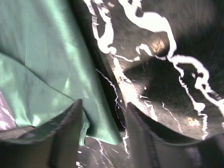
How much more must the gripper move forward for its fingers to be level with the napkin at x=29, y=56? 10.2 cm
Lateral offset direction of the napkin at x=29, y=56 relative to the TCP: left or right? left
